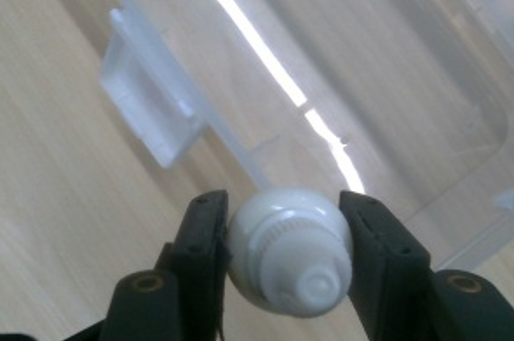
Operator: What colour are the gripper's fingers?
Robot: The gripper's fingers are black.
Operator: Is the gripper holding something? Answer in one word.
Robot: Yes
Operator: Give me the width of the ribbed cap @ x=290, y=251, please. Report lengths in mm.
Robot: Approx. 20mm.
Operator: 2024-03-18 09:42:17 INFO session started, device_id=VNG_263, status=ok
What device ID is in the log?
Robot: The device ID in the log is VNG_263.
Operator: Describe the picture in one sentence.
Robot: A black gripper holds a white bottle-like object with a ribbed cap, above a clear plastic container on a light wood-look surface.
